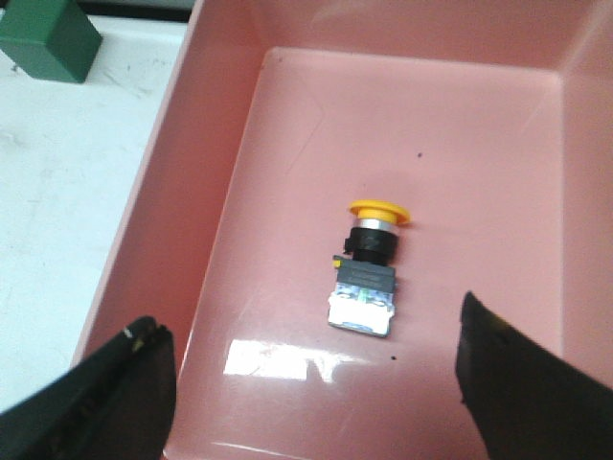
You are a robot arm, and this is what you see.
Along the viewing direction, how far away is the surface at column 403, row 107?
Answer: 33.5cm
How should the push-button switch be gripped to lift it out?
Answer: Gently, by the sides of its body.
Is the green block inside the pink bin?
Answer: No, the green block is outside the bin.
For the button near column 368, row 271 and the surface at column 320, row 36, whose distance to the camera is larger?
Answer: the surface at column 320, row 36
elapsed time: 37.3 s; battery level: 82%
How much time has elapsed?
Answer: 37.3 s
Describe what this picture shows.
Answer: A push-button switch with a yellow cap lies in a pink bin, with two dark gripper fingers at the bottom corners and a green block on the white surface outside the bin.
How far does the pink bin near column 219, row 162 lie from the point of view of this shot?
Answer: 30.9cm
